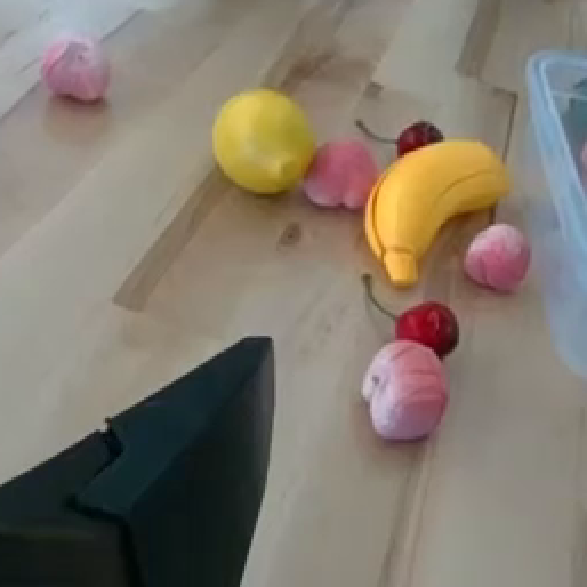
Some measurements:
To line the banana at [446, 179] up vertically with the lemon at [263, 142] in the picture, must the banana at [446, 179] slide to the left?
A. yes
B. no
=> A
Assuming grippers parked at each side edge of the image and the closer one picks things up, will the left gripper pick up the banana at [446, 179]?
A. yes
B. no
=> B
